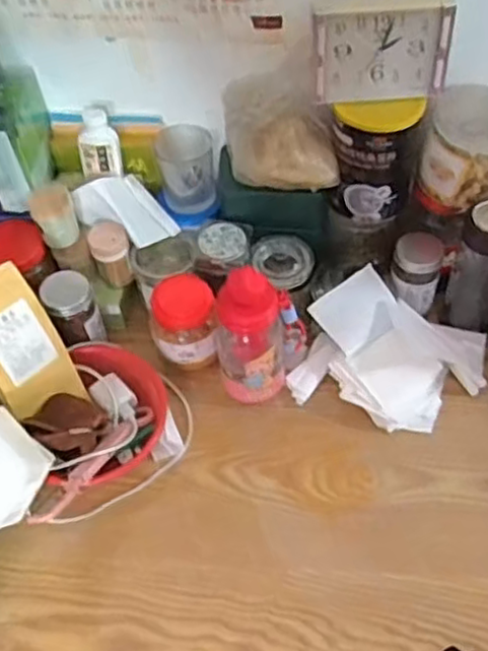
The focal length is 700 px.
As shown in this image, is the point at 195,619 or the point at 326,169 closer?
the point at 195,619

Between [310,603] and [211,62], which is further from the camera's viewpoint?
[211,62]

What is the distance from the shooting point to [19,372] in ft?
2.543

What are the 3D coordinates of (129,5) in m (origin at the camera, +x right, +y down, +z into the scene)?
(-0.121, -0.340, 0.767)

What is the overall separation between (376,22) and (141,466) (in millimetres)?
540

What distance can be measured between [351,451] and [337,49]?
0.444 meters

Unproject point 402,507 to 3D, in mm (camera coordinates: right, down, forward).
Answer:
(179, 205, 773)

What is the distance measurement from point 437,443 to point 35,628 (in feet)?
1.607

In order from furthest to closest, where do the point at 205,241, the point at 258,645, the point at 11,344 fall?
the point at 205,241, the point at 11,344, the point at 258,645

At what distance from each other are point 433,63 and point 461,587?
0.550 metres

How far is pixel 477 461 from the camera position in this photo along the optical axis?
80.0 centimetres

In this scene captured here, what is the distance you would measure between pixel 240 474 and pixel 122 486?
0.136m

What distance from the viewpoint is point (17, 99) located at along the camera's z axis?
0.812 metres

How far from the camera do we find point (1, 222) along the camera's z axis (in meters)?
0.876

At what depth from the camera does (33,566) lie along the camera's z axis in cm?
76.4

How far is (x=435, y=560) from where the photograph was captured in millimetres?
735

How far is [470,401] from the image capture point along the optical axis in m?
0.843

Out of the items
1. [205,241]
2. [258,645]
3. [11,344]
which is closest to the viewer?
[258,645]

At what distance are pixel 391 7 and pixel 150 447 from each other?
529mm

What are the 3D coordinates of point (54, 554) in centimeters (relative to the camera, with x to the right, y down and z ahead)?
(-21.0, 25.4, 77.3)

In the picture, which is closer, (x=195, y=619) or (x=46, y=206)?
(x=195, y=619)

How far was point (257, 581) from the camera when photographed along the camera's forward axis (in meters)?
0.732

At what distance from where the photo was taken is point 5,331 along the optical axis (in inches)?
29.87
